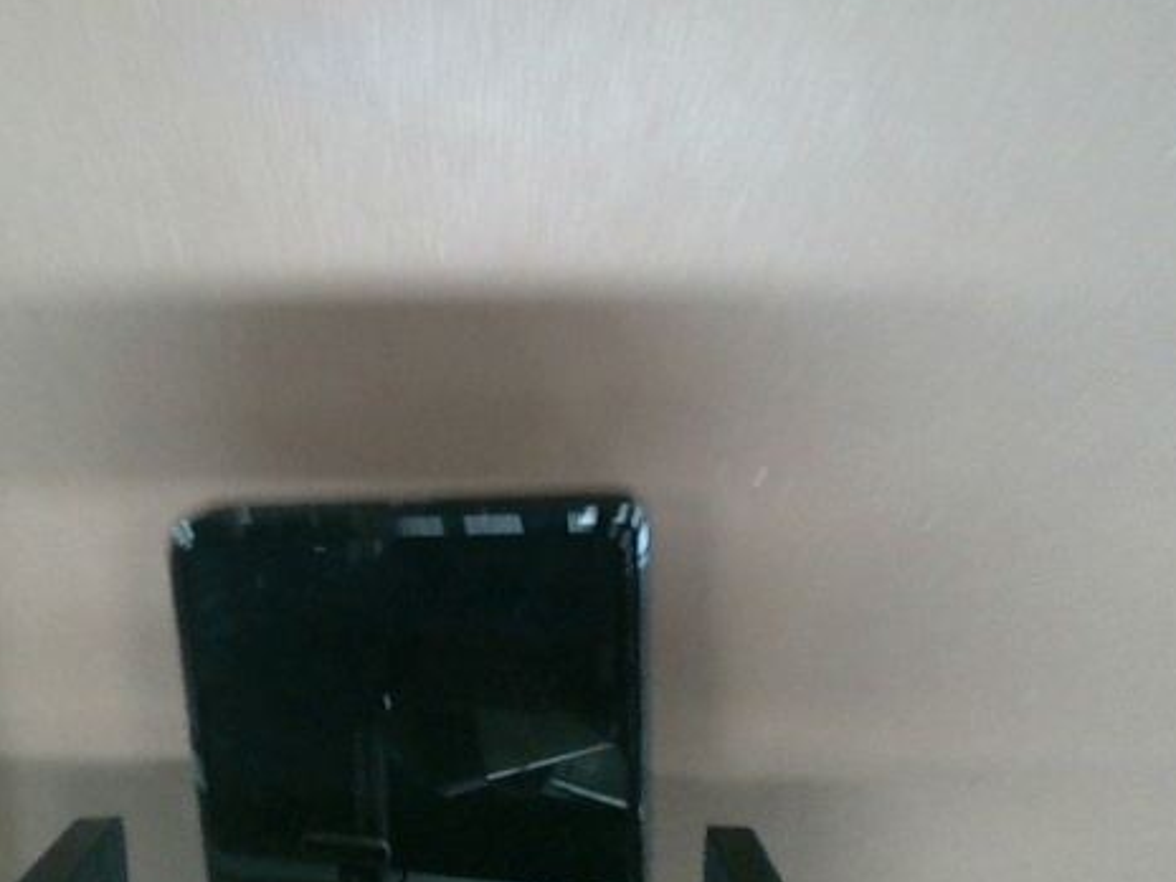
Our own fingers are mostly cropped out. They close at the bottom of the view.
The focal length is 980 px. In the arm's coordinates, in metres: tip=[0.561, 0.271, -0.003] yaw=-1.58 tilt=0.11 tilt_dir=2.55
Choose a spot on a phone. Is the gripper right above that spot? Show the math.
Phone: pixel (414, 766)
Where the gripper would land: (425, 847)
Offset right in the image ≈ 0.000 m
Offset up in the image ≈ 0.021 m
Image right, in the arm's axes = (cos(yaw), sin(yaw)) = (cos(-1.58), sin(-1.58)) = (-0.009, -1.000)
Image up, in the arm's axes = (-sin(yaw), cos(yaw)) = (1.000, -0.009)
Move = offset right * image right + offset up * image up = 0.000 * (-0.009, -1.000) + 0.021 * (1.000, -0.009) = (0.021, 0.000) m
Goal = tip + move = (0.561, 0.271) + (0.021, 0.000) = (0.582, 0.271) m
Length of the move = sqrt(0.021^2 + 0.000^2) = 0.021 m
Lined up (within 0.02 m)? 0.021 >= 0.02, so no
